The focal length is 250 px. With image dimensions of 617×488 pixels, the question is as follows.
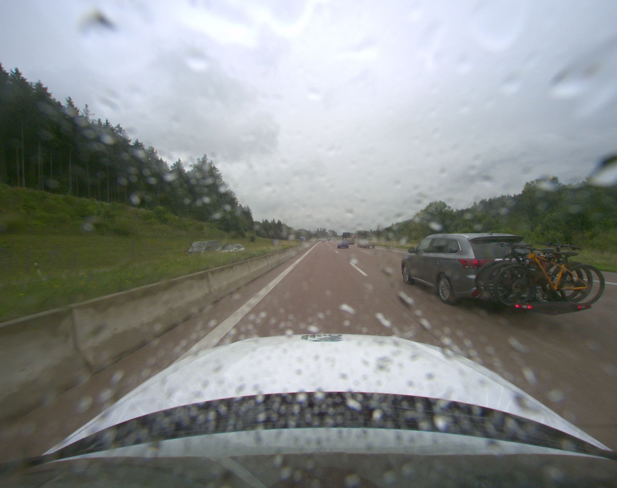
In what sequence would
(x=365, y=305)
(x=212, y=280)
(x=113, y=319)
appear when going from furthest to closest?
1. (x=212, y=280)
2. (x=365, y=305)
3. (x=113, y=319)

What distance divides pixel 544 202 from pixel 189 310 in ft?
221

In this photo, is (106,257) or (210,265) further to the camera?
(106,257)

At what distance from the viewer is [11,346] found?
8.15 feet

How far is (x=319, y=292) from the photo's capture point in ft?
24.5

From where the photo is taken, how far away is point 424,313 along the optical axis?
5.07m

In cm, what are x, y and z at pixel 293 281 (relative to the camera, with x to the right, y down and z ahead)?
(-54, 137, 938)

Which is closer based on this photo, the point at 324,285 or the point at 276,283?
the point at 324,285

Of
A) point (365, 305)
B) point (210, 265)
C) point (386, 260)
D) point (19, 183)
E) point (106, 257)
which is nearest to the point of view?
point (365, 305)

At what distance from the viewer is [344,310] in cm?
551

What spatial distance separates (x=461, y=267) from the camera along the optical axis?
16.6ft

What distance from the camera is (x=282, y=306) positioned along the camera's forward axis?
592 cm

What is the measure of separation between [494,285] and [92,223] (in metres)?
51.6

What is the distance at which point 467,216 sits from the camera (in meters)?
64.8

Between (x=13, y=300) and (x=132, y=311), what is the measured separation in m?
1.21

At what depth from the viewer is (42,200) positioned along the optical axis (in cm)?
4000

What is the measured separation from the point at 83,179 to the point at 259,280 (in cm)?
8460

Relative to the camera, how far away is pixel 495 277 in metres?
4.04

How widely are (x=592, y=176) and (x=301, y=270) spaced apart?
68.1 meters

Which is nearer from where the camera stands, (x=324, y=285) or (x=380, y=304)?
(x=380, y=304)

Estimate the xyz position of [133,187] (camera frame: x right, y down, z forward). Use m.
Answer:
(-47.35, -15.09, 70.24)

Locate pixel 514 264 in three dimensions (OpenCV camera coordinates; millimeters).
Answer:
(3206, 317, 3795)

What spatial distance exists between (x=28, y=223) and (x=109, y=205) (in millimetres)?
21522
